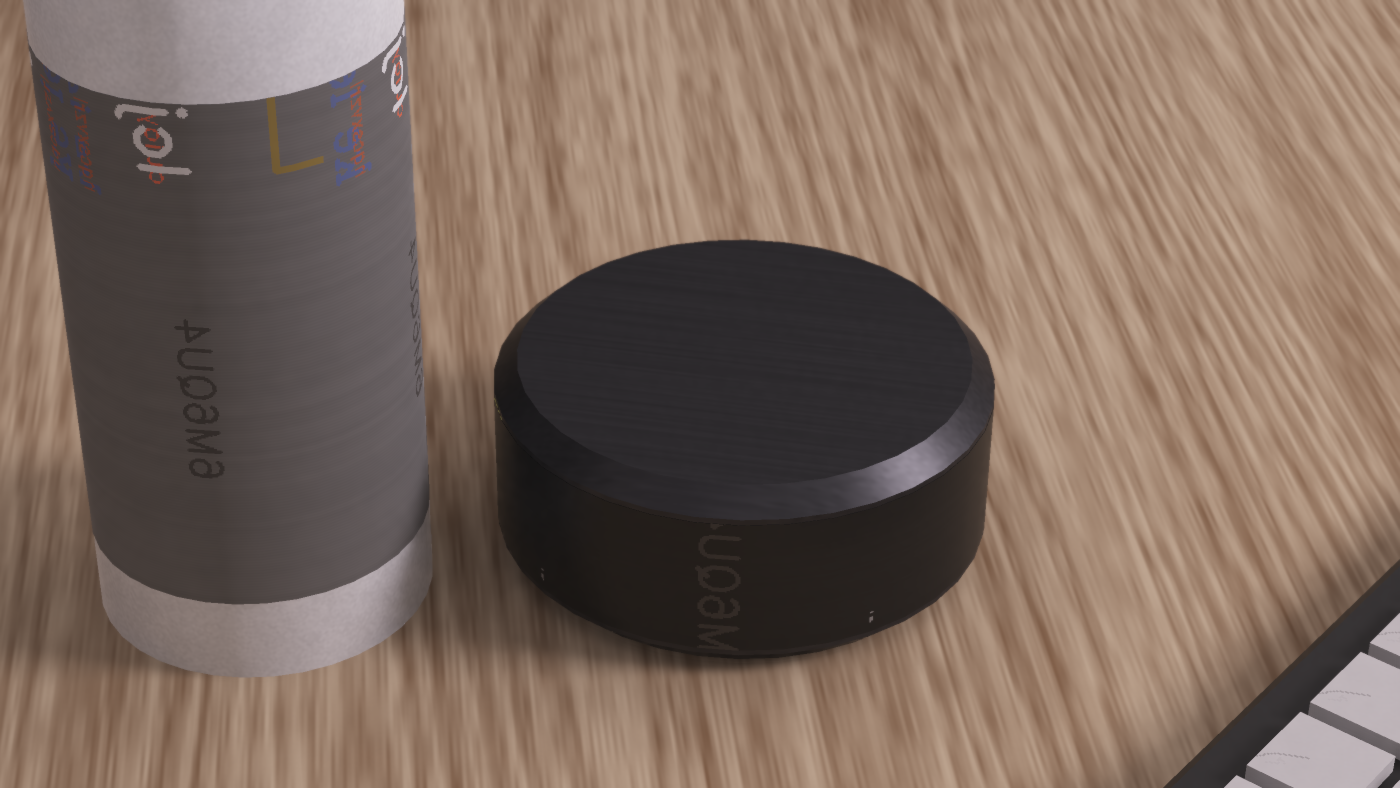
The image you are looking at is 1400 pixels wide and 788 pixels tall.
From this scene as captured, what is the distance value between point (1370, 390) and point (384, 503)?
7.70 inches

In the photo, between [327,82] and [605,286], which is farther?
[605,286]

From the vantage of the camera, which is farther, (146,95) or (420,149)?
(420,149)

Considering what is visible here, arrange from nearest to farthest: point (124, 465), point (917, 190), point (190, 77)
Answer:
1. point (190, 77)
2. point (124, 465)
3. point (917, 190)

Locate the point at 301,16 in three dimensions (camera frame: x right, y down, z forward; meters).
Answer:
(-0.056, -0.054, 0.403)

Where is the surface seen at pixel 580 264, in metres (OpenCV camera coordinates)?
(-0.024, -0.026, 0.573)

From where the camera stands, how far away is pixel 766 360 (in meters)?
0.48

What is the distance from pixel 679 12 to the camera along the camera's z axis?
26.41 inches

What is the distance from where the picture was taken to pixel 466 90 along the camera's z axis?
63.6cm

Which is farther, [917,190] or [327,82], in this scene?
[917,190]

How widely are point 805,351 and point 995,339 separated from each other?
0.08 meters

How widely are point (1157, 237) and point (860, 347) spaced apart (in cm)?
12.5

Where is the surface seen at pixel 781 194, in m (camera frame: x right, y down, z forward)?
(0.017, -0.042, 0.598)

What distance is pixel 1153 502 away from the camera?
50.5 centimetres

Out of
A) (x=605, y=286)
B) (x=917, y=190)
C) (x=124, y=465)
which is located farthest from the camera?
(x=917, y=190)

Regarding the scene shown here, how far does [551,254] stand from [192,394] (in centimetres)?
15.4

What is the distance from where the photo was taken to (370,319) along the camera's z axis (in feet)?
1.43

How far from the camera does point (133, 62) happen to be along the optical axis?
40.2cm

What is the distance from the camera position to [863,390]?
1.545 ft

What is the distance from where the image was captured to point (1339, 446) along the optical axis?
1.709 feet

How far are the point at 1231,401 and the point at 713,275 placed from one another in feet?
0.34

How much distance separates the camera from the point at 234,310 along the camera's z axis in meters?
0.42

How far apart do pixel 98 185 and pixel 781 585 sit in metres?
0.12
